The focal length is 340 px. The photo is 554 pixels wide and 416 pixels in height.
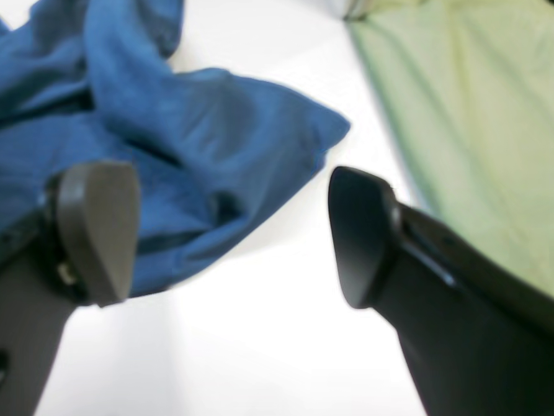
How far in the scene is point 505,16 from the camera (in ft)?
1.254

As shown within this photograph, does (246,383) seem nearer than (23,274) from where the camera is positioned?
No

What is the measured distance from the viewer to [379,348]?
0.210 meters

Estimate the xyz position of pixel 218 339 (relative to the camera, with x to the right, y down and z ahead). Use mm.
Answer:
(-36, 78, 198)

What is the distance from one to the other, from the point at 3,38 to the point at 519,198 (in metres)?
0.425

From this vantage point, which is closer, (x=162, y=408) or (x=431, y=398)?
(x=431, y=398)

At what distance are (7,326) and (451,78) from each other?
35.3 centimetres

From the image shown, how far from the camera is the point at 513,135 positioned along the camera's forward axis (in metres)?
0.304

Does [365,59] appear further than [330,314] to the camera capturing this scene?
Yes

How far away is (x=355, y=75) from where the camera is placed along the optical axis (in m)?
0.321

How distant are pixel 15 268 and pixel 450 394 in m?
0.088

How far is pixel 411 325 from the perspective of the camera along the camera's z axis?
7.8 cm

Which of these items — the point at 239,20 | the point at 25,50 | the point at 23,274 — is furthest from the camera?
the point at 239,20

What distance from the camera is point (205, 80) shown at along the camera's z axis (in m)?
0.214

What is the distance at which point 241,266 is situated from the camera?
222 mm

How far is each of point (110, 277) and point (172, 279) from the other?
13.8 cm

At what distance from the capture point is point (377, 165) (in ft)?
0.904

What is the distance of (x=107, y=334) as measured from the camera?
0.189 m

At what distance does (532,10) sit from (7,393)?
52.3 cm

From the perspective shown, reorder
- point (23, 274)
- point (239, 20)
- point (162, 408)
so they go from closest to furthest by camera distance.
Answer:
point (23, 274) → point (162, 408) → point (239, 20)

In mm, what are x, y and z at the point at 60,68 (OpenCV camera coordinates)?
(-175, -113, 255)

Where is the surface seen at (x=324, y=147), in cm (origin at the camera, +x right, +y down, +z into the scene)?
(3.5, -4.6, 26.5)

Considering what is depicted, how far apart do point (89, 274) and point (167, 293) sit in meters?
0.139
